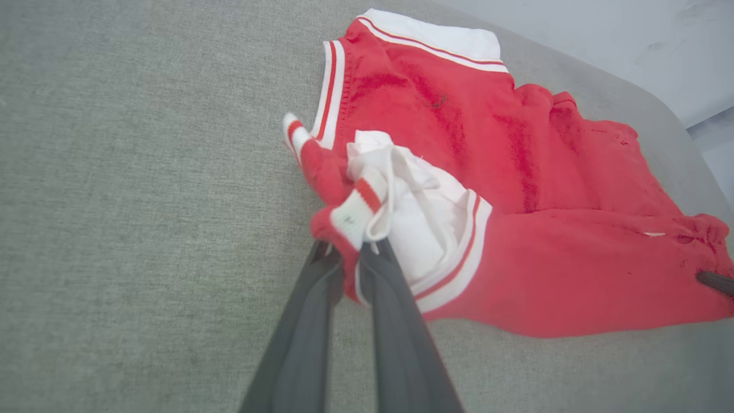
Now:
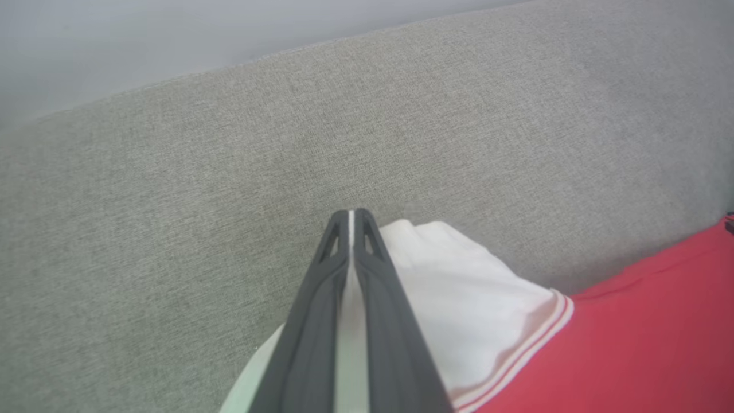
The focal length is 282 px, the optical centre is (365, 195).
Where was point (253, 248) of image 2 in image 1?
[350, 14]
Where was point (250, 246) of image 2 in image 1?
[349, 13]
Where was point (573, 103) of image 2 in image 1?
[543, 57]
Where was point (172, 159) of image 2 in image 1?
out of view
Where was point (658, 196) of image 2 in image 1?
[593, 115]
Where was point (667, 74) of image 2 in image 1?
[610, 80]
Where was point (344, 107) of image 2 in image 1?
out of view
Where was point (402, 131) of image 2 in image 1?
[441, 18]
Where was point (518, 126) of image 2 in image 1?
[507, 47]
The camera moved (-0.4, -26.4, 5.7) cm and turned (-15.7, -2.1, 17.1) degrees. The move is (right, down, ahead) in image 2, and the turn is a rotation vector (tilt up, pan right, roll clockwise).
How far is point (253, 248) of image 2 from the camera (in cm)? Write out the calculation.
Match in image 1: (350, 14)
Lens distortion: small
Corrected for the turn = (350, 14) rotated by (15.7, 2.1, -17.1) degrees = (279, -104)
Parallax in y = -104 − 248 = -352 px
Pixels from centre = -104 − 195 = -299 px
Depth = (focal length × move down − pixels from centre × move ahead) ÷ parallax = (282 × (-26.4) − (-299) × 5.7) ÷ (-352) = (-7444.8 − (-1704.3)) ÷ (-352) = -5740.5 ÷ (-352) = 16.3 cm
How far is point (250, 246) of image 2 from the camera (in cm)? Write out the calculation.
Match in image 1: (349, 13)
Lens distortion: small
Corrected for the turn = (349, 13) rotated by (15.7, 2.1, -17.1) degrees = (277, -105)
Parallax in y = -105 − 246 = -351 px
Pixels from centre = -105 − 195 = -300 px
Depth = (focal length × move down − pixels from centre × move ahead) ÷ parallax = (282 × (-26.4) − (-300) × 5.7) ÷ (-351) = (-7444.8 − (-1710)) ÷ (-351) = -5734.8 ÷ (-351) = 16.3 cm
